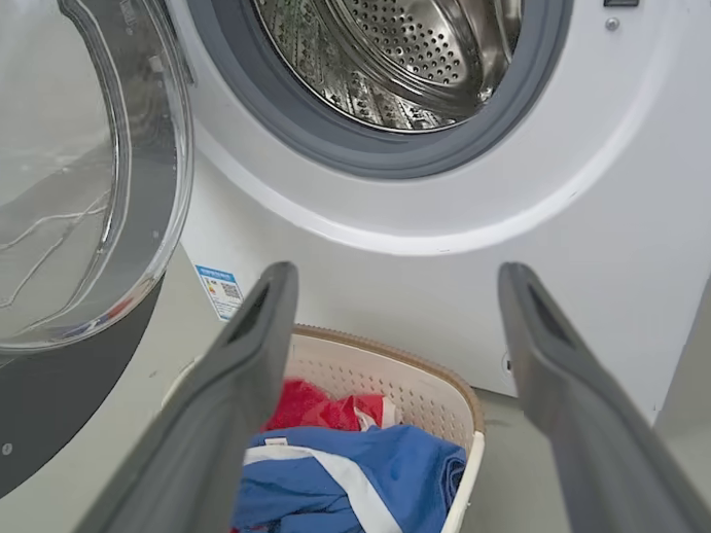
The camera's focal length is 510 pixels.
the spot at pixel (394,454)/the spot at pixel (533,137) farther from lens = spot at pixel (394,454)
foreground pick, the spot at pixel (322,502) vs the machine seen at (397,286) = spot at pixel (322,502)
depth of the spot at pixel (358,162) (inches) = 20
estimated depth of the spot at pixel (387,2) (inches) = 30
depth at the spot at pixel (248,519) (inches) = 20
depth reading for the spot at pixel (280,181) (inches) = 22
